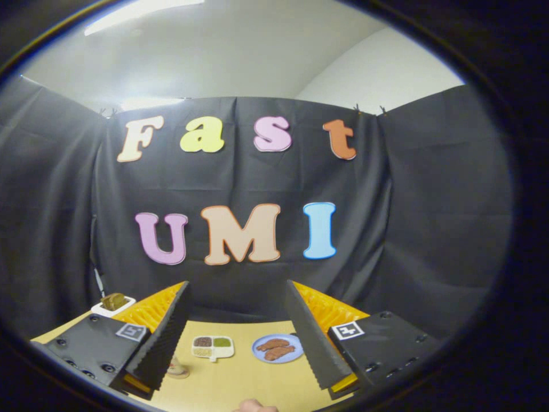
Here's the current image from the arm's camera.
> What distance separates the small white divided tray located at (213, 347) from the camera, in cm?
46.5 cm from the camera.
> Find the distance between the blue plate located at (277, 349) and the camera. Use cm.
I'd estimate 48.0 cm.
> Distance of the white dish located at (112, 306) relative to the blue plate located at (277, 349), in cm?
Best guess: 65.1 cm.
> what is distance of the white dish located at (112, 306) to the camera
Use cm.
40.1 cm or so.
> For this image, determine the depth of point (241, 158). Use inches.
Depth: 34.3 in.
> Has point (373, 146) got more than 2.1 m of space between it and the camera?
No
